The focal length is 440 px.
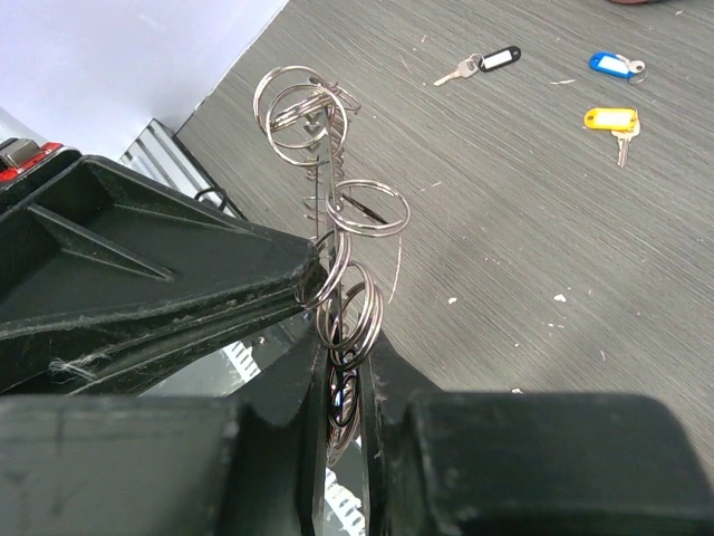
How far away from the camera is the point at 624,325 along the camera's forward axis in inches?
15.98

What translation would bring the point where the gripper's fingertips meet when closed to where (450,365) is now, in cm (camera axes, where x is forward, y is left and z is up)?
(31.1, -10.6, -7.9)

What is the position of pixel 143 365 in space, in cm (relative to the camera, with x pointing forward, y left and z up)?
(11.3, 5.4, -2.4)

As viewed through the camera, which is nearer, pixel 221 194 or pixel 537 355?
pixel 537 355

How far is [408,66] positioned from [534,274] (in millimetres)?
311

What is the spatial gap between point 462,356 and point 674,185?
10.28 inches

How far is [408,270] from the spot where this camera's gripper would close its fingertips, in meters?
0.358

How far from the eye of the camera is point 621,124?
1.436ft

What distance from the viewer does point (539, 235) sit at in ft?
1.487

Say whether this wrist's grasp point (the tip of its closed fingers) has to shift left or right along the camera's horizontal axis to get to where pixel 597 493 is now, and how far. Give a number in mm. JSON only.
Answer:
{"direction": "right", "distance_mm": 19}

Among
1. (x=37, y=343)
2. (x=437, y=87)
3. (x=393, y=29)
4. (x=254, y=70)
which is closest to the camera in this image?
(x=37, y=343)

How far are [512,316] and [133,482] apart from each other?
454mm

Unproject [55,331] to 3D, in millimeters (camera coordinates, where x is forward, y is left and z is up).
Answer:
(99, 67, -13)

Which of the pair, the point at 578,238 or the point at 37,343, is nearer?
the point at 37,343

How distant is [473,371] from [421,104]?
32.6 centimetres

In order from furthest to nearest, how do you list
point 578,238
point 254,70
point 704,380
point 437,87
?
point 254,70, point 437,87, point 578,238, point 704,380

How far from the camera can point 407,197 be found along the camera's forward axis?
20.52 inches

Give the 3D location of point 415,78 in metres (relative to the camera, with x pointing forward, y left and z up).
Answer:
(0.553, -0.082, 0.246)

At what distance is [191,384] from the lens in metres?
0.583

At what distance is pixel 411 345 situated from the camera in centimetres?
48.1

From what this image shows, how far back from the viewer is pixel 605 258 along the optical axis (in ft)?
1.393

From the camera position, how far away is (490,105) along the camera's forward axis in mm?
506

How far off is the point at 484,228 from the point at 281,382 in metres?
0.426

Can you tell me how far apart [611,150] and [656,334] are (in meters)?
0.188

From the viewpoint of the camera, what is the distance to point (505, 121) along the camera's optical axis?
494 millimetres

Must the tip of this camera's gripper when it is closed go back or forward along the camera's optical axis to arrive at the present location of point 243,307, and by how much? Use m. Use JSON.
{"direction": "back", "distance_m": 0.039}

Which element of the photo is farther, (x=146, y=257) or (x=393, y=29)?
(x=393, y=29)
